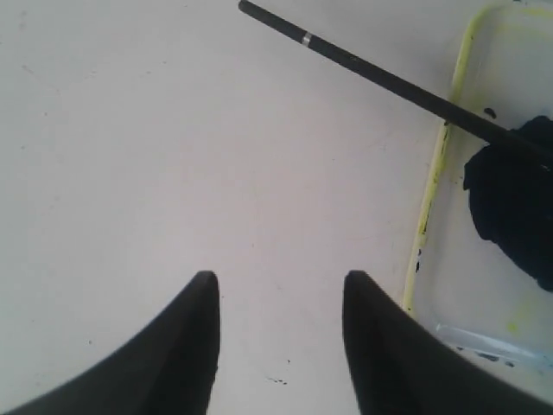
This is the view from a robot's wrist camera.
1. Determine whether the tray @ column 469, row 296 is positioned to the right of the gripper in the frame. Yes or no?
yes
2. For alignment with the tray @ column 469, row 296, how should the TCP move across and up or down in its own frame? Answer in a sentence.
The alignment correction needed for the tray @ column 469, row 296 in the gripper's frame is 0.137 m right and 0.108 m down.
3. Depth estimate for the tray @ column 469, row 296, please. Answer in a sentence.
By my estimate, the tray @ column 469, row 296 is 0.307 m from the camera.
